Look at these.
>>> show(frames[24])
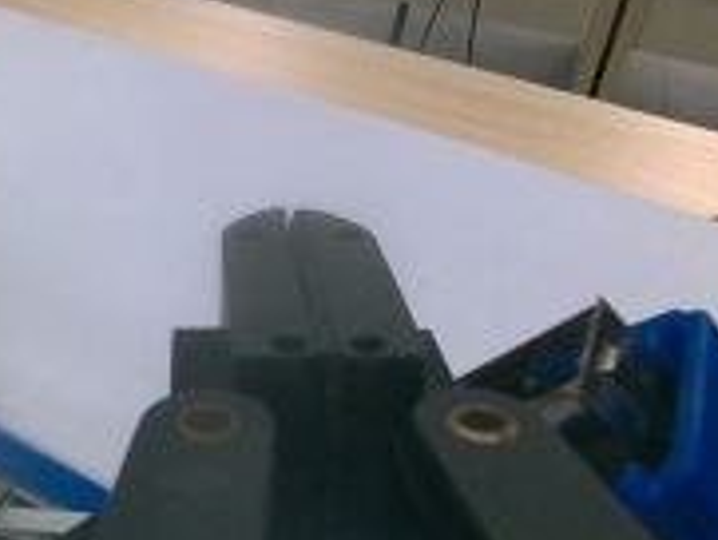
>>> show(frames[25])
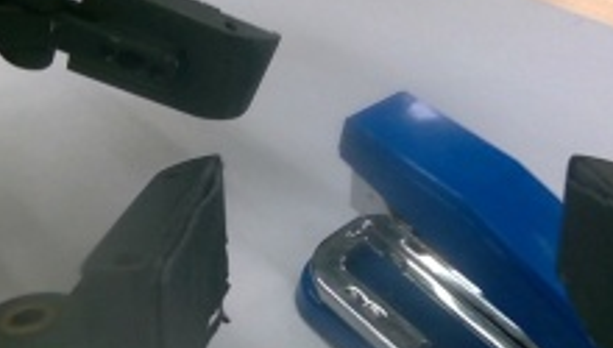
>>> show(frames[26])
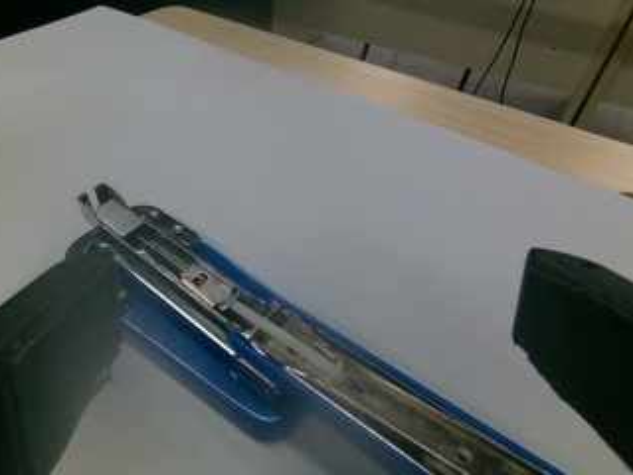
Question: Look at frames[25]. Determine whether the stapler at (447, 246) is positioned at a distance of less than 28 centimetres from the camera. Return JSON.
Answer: {"estimate": true}

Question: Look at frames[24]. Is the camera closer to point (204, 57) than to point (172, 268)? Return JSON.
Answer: {"estimate": false}

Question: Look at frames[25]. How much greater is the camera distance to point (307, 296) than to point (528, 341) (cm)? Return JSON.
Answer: {"estimate_cm": 3.8}

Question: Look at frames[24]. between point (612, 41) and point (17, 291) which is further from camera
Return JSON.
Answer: {"estimate": "point (612, 41)"}

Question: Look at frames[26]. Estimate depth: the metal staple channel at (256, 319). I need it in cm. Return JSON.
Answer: {"estimate_cm": 15.5}

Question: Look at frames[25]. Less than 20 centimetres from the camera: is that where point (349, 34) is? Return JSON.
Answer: {"estimate": false}

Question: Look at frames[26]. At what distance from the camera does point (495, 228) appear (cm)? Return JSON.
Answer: {"estimate_cm": 24.0}

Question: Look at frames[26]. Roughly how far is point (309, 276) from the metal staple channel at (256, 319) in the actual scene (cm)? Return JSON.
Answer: {"estimate_cm": 5.9}

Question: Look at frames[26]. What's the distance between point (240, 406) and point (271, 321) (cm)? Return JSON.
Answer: {"estimate_cm": 3.3}

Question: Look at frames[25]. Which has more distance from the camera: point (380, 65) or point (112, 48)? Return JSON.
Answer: {"estimate": "point (380, 65)"}

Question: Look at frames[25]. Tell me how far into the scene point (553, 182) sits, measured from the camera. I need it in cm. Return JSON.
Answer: {"estimate_cm": 22.3}

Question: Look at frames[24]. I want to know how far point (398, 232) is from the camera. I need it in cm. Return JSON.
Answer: {"estimate_cm": 27.3}

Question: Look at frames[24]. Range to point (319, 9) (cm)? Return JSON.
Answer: {"estimate_cm": 145.2}

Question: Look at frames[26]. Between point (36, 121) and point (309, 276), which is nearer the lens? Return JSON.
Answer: {"estimate": "point (309, 276)"}

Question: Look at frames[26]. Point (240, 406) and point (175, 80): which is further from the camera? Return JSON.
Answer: {"estimate": "point (175, 80)"}

